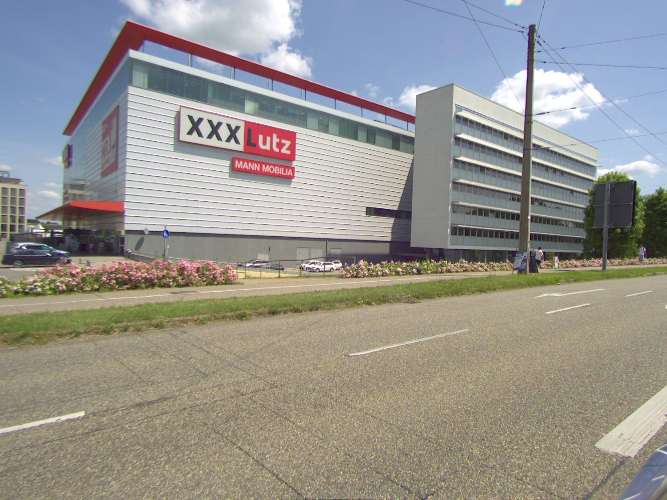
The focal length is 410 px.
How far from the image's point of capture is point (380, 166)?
77.4 meters

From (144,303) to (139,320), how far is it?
1.28 m

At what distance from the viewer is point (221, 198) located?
58.4m

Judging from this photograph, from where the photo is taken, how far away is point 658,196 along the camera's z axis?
145 ft

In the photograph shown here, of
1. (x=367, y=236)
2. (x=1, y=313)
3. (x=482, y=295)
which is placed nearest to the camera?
(x=1, y=313)

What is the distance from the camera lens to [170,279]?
1257 centimetres

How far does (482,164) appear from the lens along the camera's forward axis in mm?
68491

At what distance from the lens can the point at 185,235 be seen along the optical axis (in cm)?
5566

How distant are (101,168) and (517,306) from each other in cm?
6665

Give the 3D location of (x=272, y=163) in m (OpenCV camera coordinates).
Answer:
(-9.25, -12.72, 62.71)

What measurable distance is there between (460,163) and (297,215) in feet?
88.3

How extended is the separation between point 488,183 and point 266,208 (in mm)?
36034

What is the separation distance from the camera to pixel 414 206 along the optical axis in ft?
227

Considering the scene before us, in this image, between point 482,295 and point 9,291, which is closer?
point 9,291

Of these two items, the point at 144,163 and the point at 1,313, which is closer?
the point at 1,313

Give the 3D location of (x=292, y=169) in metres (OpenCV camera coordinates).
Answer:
(-6.39, -12.24, 64.98)

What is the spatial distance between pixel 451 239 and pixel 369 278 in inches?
1995

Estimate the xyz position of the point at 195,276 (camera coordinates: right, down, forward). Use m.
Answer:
(-4.45, 0.84, 13.38)

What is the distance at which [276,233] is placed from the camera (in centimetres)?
6411

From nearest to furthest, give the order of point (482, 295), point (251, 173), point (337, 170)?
point (482, 295) < point (251, 173) < point (337, 170)

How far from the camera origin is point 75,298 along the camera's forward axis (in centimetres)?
999

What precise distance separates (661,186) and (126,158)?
61.0m

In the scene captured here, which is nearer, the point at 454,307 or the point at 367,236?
the point at 454,307
